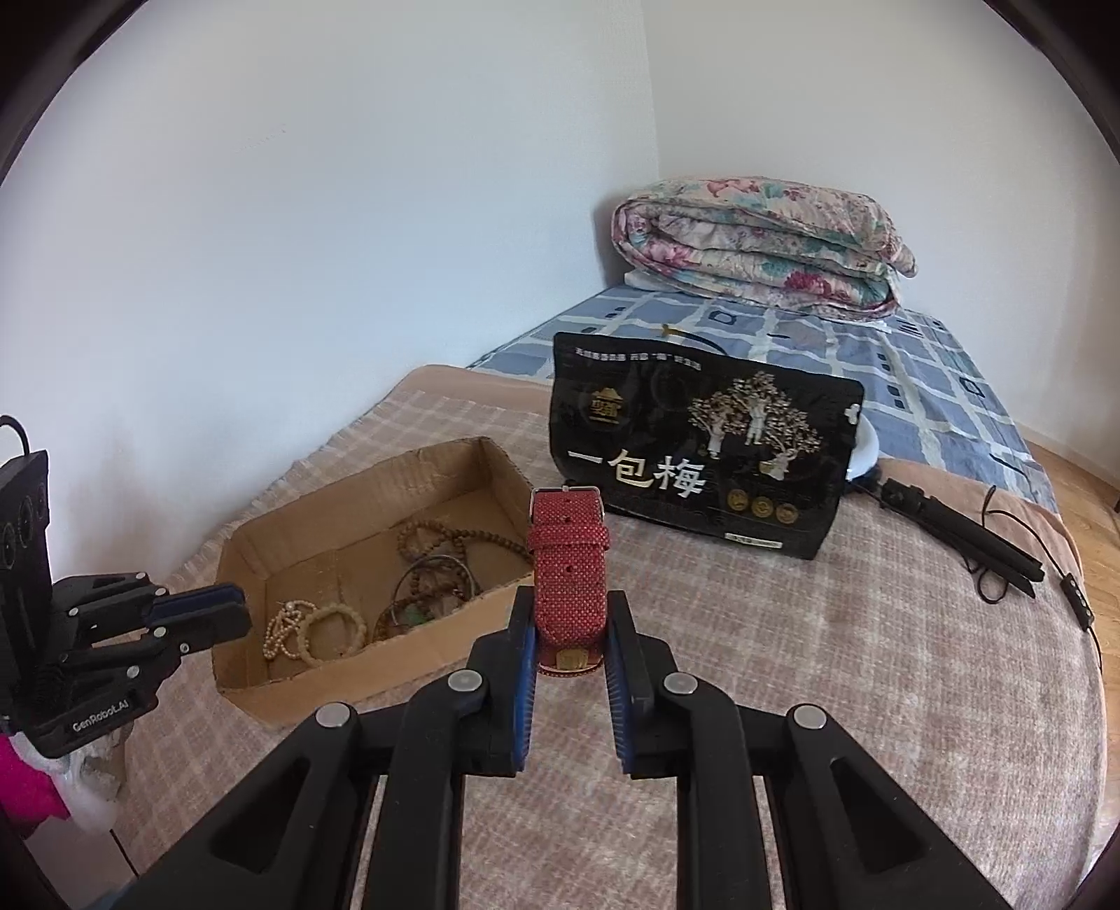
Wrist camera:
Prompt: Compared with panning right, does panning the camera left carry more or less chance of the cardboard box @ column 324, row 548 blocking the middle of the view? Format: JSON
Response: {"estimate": "more"}

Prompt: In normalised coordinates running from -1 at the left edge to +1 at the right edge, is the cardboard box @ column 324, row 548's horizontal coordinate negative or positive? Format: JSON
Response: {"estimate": "negative"}

